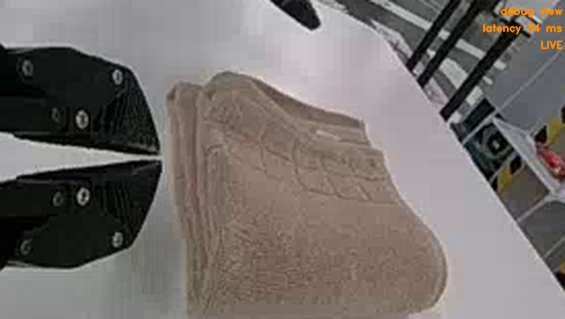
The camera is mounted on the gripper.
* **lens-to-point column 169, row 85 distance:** 41.2 centimetres
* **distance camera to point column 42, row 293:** 22.2 centimetres
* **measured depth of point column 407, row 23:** 537.5 centimetres
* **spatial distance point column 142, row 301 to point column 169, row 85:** 22.5 centimetres
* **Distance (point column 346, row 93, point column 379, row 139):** 9.4 centimetres
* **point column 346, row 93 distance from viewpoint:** 58.9 centimetres
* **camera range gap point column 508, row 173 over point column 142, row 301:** 211.8 centimetres
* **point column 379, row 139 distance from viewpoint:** 52.7 centimetres
